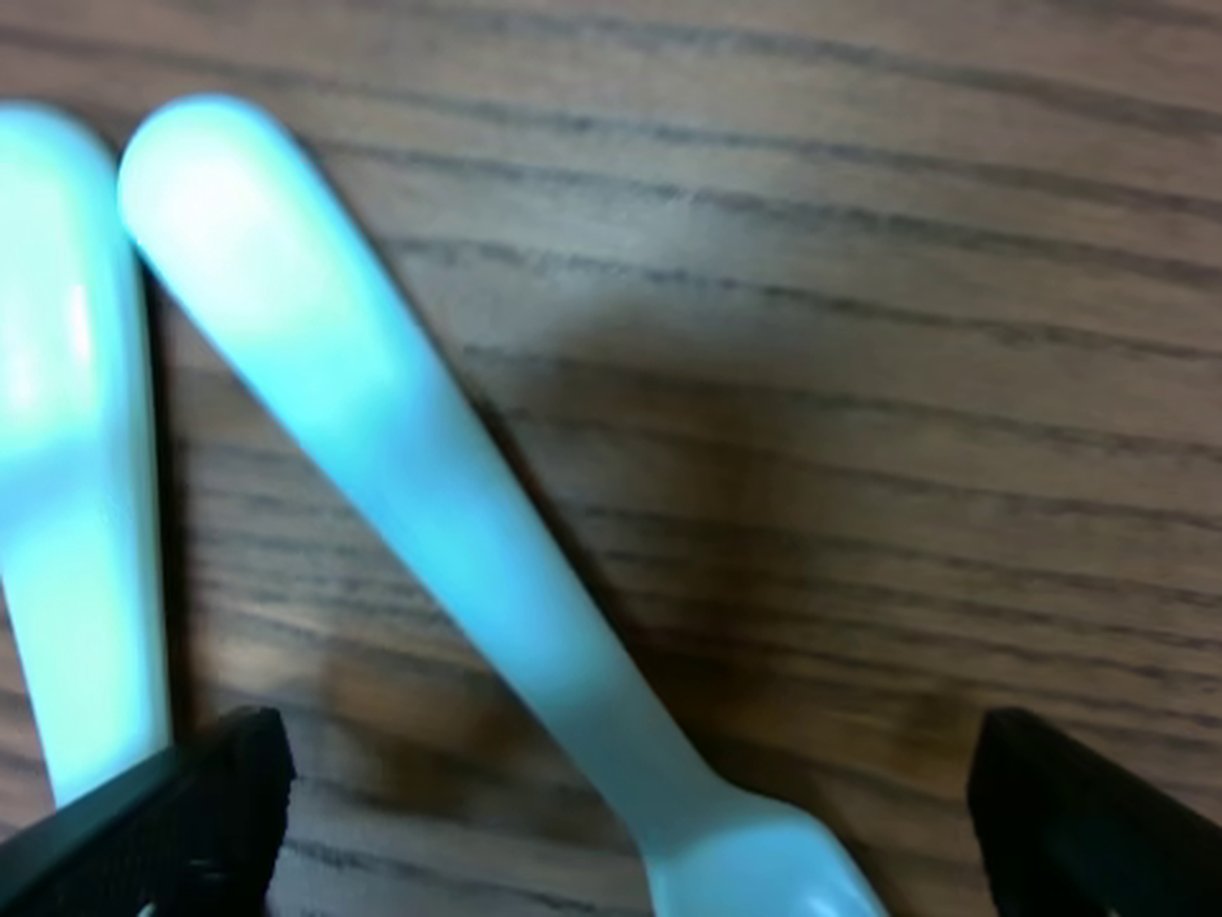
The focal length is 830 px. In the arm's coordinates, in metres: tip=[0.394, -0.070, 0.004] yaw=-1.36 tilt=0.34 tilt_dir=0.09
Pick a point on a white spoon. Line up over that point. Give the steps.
White spoon: pixel (250, 240)
Where the gripper would land: (614, 729)
Error right in the picture ≈ -0.042 m
Error up in the picture ≈ 0.059 m
Picture right, in the arm's axes = (cos(yaw), sin(yaw)) = (cos(-1.36), sin(-1.36)) = (0.209, -0.978)
Picture up, in the arm's axes = (-sin(yaw), cos(yaw)) = (0.978, 0.209)
Move = error right · picture right + error up · picture up = -0.042 · (0.209, -0.978) + 0.059 · (0.978, 0.209) = (0.049, 0.053) m
New position = tip + move = (0.394, -0.070) + (0.049, 0.053) = (0.443, -0.017) m
Distance to move = √(0.049² + 0.053²) = 0.072 m
Lined up already (within 0.02 m)? 0.072 ≥ 0.02, so no
